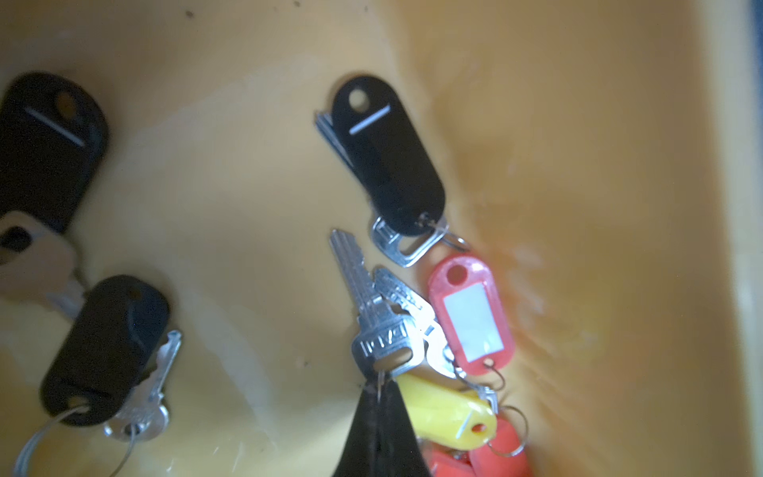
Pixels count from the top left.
If the arm swaps the places of the silver key @ (390, 333) and the black-tagged key @ (96, 370), which way does the black-tagged key @ (96, 370) travel in the image, left or right?
1. left
2. right
2
To bring the silver key @ (390, 333) toward the black-tagged key @ (96, 370), should the gripper drag it rightward in the image?
1. no
2. yes
1
